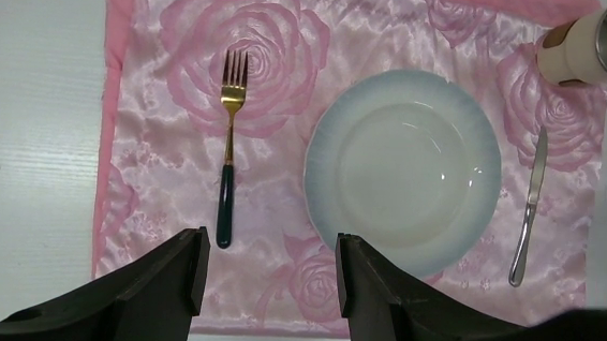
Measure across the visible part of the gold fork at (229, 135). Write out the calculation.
Physical size ≈ 19.2 cm
Endpoints: (221, 248), (236, 51)
Apparent size = √((236 − 221)² + (248 − 51)²) = 198 px
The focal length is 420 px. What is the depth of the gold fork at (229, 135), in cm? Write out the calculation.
Depth = focal length × physical size / apparent size = 420 × 19.2 / 198 = 40.7 cm
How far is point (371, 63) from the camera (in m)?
0.431
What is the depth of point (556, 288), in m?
0.491
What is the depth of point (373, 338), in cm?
9.6
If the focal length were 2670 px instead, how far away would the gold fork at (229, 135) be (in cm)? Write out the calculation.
Depth = focal length × physical size / apparent size = 2670 × 19.2 / 198 = 258.9 cm
